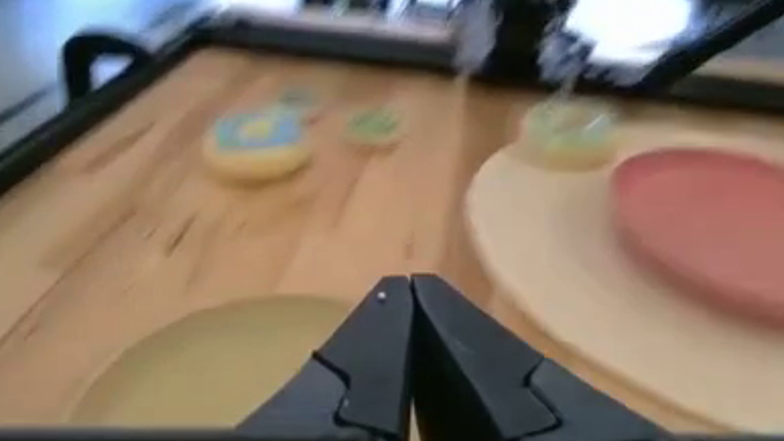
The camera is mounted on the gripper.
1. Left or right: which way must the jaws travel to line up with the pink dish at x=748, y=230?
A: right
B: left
A
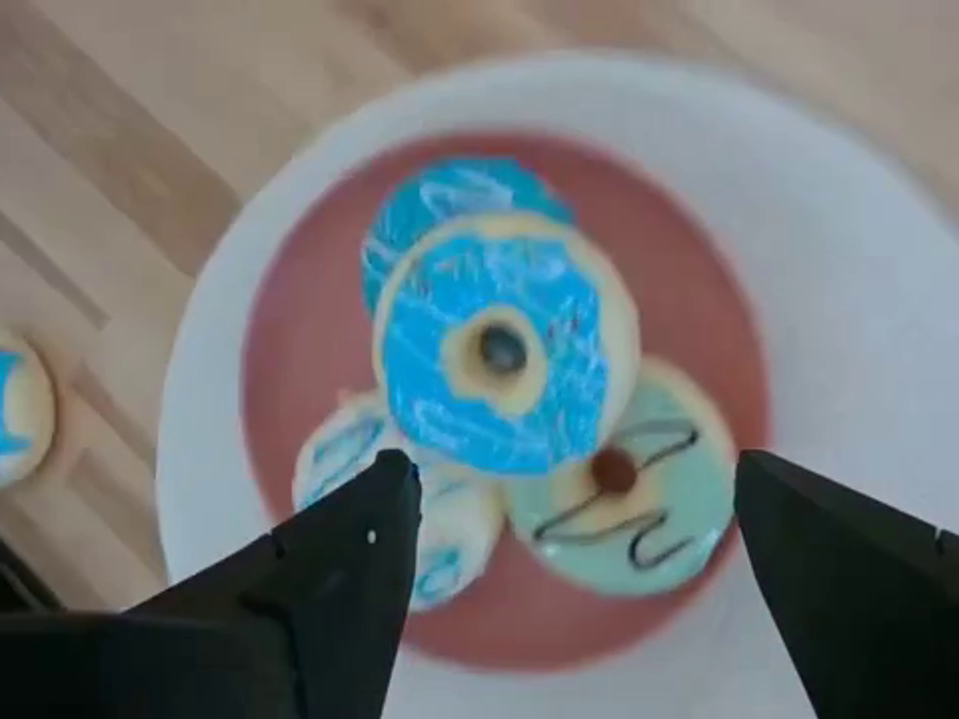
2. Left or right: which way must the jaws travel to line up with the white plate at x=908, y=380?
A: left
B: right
B
